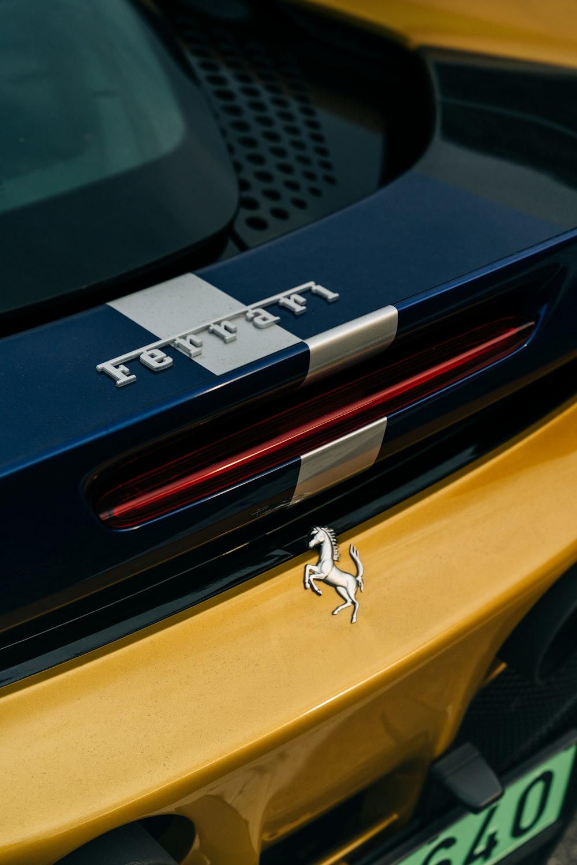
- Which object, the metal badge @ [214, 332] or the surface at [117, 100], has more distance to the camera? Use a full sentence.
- Comparing the metal badge @ [214, 332] with the surface at [117, 100], the object at greater depth is the surface at [117, 100].
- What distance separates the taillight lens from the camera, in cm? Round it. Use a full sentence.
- The camera's distance to the taillight lens comes out to 103cm.
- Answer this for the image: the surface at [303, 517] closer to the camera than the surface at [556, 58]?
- Yep
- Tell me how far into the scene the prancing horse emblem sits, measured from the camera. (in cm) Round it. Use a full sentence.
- From where the picture was taken, the prancing horse emblem is about 106cm away.
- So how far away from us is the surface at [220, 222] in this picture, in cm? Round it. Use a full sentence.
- The estimated depth of the surface at [220, 222] from the camera is 117cm.
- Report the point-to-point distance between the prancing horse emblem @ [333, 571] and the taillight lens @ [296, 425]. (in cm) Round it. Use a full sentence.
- A string stretched from the prancing horse emblem @ [333, 571] to the taillight lens @ [296, 425] would measure 12cm.
